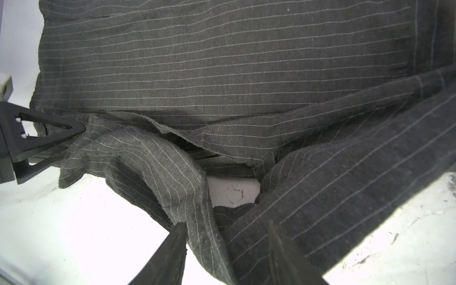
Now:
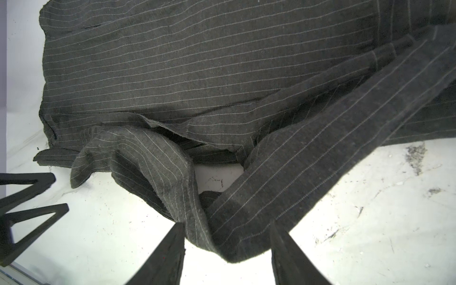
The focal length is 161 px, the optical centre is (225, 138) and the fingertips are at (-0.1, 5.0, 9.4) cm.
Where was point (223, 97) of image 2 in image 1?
[242, 106]
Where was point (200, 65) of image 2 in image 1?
[218, 70]
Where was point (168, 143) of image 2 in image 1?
[179, 153]
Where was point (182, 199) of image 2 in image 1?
[194, 217]
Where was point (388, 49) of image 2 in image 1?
[435, 77]
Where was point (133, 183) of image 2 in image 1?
[136, 194]
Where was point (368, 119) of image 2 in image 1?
[426, 146]
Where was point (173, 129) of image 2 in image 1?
[186, 137]
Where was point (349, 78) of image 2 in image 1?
[389, 102]
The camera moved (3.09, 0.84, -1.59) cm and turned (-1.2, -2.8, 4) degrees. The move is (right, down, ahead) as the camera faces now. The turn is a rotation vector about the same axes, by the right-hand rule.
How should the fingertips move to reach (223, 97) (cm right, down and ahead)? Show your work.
In image 1: (242, 106)
Lens distortion: small
With the camera's turn undone = (242, 106) rotated by (1.2, 2.8, -4) degrees = (248, 101)
Disparity in x = 248 − 223 = 25 px
Pixels from centre = 248 − 225 = 23 px
Depth = (focal length × move right − pixels from centre × move ahead) / disparity = (161 × 3.09 − 23 × (-1.59)) / 25 = (497.49 − (-36.57)) / 25 = 534.06 / 25 = 21.4 cm
Right of the camera ≈ -0.3 cm
Down from the camera ≈ -5.1 cm
From the fingertips = (right, down, depth) − fingertips = (-0.3, -5.1, 21.4) − (-0.1, 5.0, 9.4) = (-0.2, -10.1, 12.0) cm
Would closing now pinch that exact spot? no
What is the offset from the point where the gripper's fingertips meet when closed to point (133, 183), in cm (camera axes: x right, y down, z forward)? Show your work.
In image 1: (136, 194)
Lens distortion: small
With the camera's turn undone = (136, 194) rotated by (1.2, 2.8, -4) degrees = (150, 195)
Disparity in x = 150 − 133 = 17 px
Pixels from centre = 150 − 225 = -75 px
Depth = (focal length × move right − pixels from centre × move ahead) / disparity = (161 × 3.09 − (-75) × (-1.59)) / 17 = (497.49 − 119.25) / 17 = 378.24 / 17 = 22.2 cm
Right of the camera ≈ -12.7 cm
Down from the camera ≈ 5.9 cm
From the fingertips = (right, down, depth) − fingertips = (-12.7, 5.9, 22.2) − (-0.1, 5.0, 9.4) = (-12.6, 0.9, 12.8) cm
Would closing now pinch that exact spot? no
